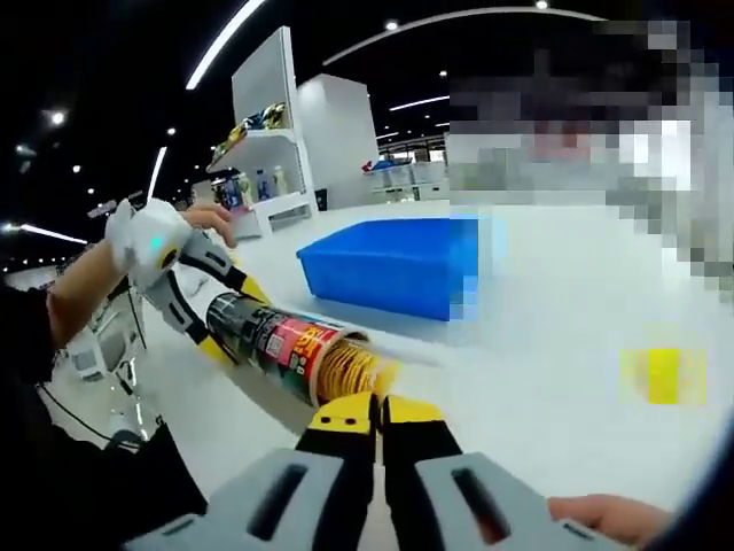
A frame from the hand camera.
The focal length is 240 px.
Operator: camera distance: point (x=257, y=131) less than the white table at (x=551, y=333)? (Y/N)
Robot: N.
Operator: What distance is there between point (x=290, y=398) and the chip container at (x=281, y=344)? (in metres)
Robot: 0.067
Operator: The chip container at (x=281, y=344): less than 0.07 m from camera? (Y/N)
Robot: N.
